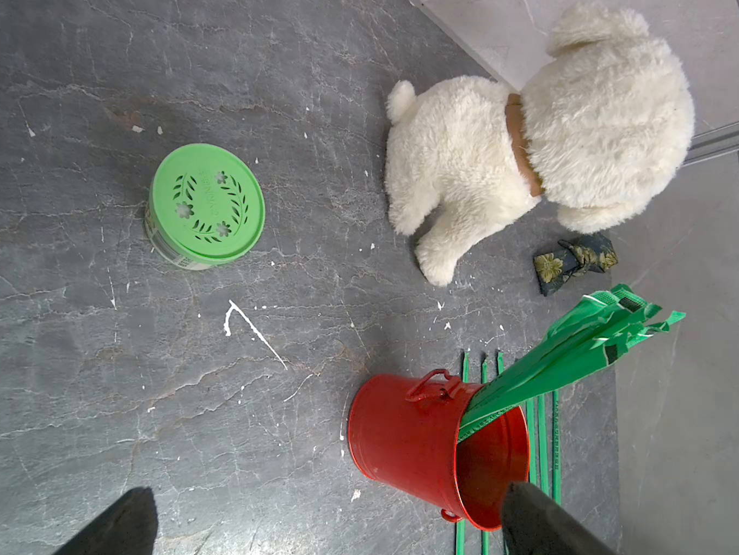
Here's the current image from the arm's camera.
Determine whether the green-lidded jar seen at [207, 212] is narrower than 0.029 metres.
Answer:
no
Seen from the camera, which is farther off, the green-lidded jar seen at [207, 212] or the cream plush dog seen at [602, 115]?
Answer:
the cream plush dog
